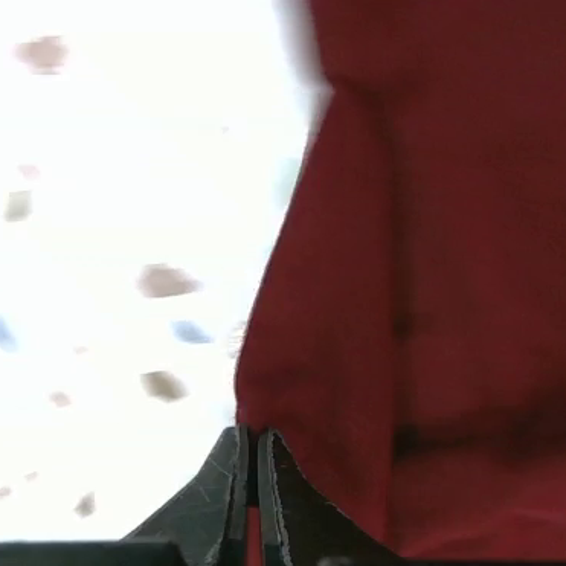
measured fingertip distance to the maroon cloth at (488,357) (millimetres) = 82
